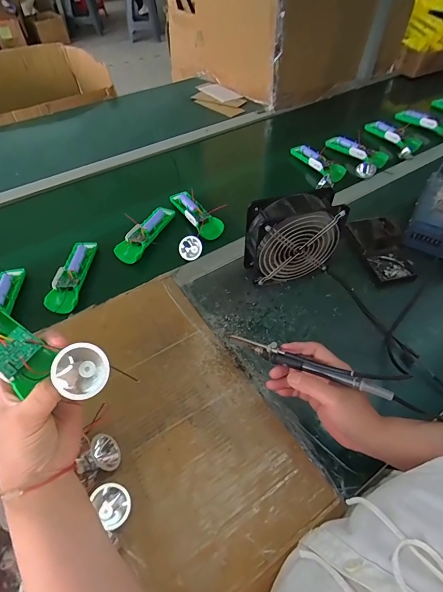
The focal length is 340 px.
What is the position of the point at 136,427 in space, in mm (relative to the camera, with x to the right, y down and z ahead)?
(-110, 171, 445)

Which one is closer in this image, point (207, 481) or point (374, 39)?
point (207, 481)

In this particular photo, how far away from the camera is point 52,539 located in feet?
0.835

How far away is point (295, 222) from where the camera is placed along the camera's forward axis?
50.7 cm

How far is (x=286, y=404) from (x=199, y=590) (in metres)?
0.223

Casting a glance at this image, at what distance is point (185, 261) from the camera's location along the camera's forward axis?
0.636 meters

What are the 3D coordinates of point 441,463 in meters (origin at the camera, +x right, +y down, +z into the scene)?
(0.191, 0.145, 0.298)

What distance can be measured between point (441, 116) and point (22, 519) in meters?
0.886

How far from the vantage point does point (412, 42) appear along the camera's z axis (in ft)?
2.093

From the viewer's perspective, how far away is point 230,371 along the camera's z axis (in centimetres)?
49.4

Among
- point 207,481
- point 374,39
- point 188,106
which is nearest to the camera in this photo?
point 207,481

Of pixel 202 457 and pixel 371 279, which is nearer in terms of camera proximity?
pixel 202 457

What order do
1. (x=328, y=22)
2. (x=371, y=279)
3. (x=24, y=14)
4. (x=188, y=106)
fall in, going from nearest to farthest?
(x=371, y=279) < (x=328, y=22) < (x=188, y=106) < (x=24, y=14)

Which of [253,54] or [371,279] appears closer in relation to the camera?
[371,279]

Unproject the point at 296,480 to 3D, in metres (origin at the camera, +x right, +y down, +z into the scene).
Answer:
(0.088, 0.217, 0.404)

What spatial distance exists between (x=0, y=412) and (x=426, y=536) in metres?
0.330

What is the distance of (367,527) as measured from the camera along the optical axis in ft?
0.913

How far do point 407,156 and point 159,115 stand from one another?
0.651m

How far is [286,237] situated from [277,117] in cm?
52.0

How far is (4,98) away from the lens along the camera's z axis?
47.17 inches

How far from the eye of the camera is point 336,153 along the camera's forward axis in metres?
0.809

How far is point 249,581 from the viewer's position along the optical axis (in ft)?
1.122

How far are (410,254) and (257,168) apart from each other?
56.0 centimetres
